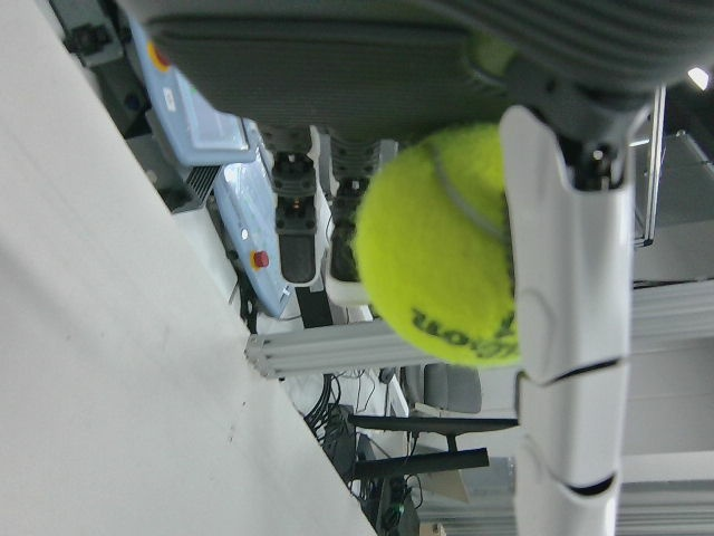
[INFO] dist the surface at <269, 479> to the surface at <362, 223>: 61.3 cm
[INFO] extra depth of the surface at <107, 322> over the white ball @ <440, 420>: no white ball in view
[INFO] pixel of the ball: <446, 262>
